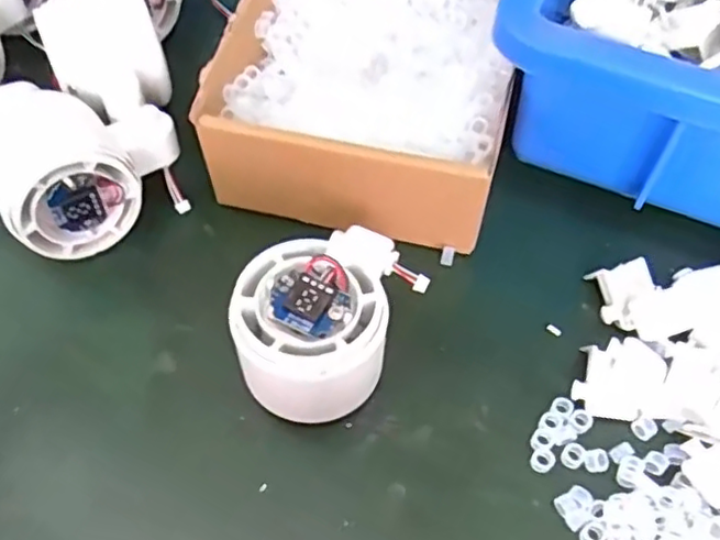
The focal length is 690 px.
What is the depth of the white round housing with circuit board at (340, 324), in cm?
27.2
